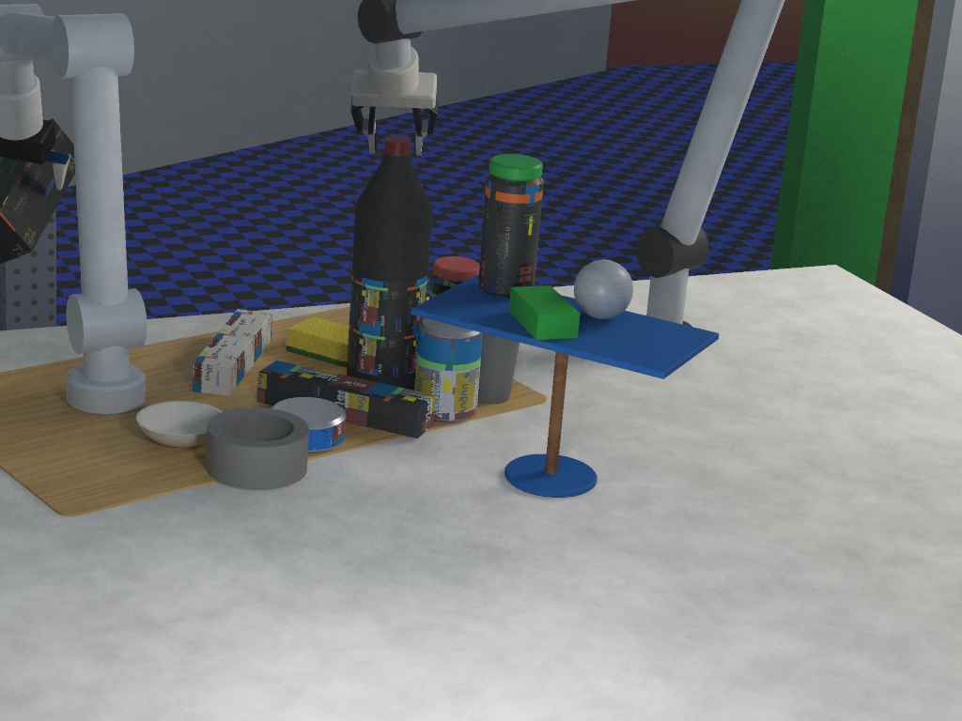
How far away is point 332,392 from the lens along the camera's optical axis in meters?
2.258

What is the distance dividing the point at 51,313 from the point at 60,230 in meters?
0.908

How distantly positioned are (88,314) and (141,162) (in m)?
3.651

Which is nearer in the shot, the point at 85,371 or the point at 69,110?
the point at 85,371

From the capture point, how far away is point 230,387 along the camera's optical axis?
230.8 cm

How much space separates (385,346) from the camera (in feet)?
7.489

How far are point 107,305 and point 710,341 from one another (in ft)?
2.189

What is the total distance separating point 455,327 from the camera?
226.4 centimetres

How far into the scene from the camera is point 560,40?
23.605ft

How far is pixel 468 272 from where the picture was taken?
2.368 metres

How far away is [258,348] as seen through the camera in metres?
2.426

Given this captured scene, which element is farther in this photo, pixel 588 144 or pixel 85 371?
pixel 588 144

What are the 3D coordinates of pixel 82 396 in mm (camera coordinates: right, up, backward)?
(-446, -40, -2223)

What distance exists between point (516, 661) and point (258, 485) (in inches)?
16.39

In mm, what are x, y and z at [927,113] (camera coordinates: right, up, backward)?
(789, 437, -3510)

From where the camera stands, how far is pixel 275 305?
478.2cm

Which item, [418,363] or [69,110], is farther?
[69,110]
